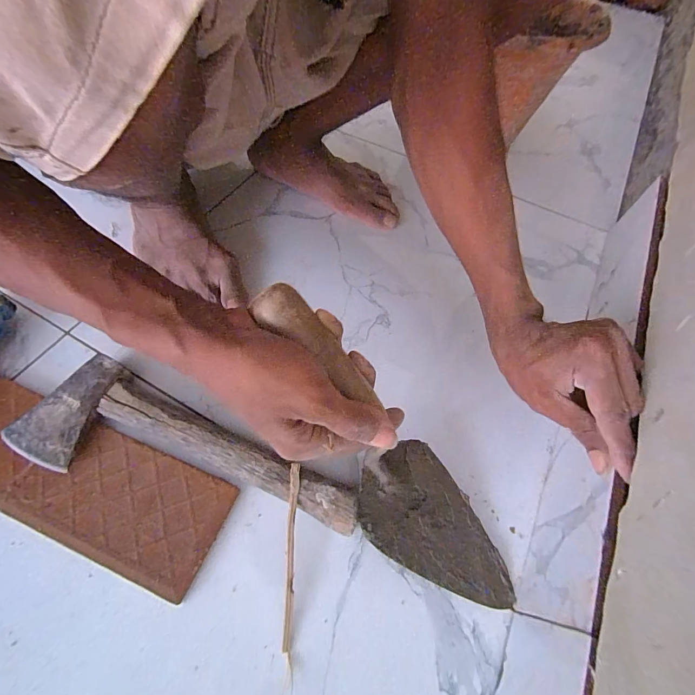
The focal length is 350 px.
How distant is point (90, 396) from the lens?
1.033ft

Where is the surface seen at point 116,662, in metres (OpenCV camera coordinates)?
(-0.166, 0.225, 0.248)

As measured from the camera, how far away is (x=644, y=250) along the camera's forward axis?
14.52 inches

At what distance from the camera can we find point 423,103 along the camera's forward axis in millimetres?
274

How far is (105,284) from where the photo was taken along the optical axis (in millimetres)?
206

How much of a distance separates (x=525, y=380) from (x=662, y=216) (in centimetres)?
25.7

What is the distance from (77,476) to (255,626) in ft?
0.620

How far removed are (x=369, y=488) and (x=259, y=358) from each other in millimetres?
147

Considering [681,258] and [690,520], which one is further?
[681,258]

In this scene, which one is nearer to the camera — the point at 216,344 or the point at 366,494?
the point at 216,344

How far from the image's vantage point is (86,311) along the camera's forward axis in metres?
0.203

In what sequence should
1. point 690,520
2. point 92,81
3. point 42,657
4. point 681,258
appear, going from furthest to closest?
point 681,258 > point 42,657 > point 690,520 > point 92,81

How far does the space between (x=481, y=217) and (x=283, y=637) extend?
35.9 centimetres

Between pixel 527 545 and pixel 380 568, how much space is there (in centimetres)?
12.7

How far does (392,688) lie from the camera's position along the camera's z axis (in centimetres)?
25.0

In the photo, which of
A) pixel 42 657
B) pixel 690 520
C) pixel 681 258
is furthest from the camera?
pixel 681 258

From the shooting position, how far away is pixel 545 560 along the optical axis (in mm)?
271

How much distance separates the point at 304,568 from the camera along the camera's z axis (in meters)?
0.282

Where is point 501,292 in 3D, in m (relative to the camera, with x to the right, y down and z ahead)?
(0.129, -0.046, 0.299)

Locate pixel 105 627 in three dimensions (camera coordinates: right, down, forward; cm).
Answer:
(-17.9, 20.6, 25.6)

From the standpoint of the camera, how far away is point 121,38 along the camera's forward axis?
10.0cm

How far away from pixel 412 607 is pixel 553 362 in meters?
0.217

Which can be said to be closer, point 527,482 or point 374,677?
point 374,677
